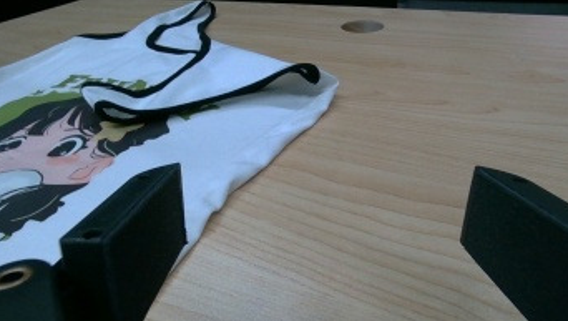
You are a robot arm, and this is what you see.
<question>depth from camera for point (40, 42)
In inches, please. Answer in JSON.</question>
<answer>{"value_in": 18.2}</answer>
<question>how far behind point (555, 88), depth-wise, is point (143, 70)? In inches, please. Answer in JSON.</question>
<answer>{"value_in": 3.4}</answer>
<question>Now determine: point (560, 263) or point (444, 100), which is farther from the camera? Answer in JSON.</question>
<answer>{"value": "point (444, 100)"}</answer>
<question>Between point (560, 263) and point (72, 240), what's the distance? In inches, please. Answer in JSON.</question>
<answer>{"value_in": 3.6}</answer>
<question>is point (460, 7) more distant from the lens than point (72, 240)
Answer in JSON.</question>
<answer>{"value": true}</answer>
